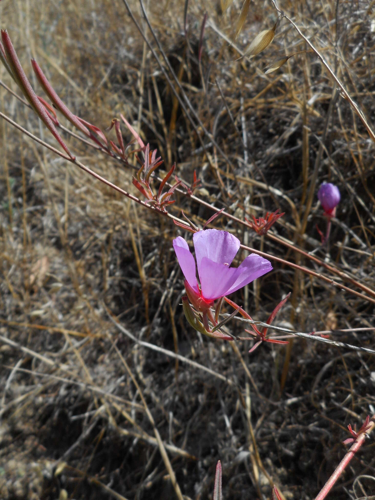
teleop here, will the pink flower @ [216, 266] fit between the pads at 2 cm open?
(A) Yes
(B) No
(B)
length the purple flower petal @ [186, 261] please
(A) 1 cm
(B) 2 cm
(B)
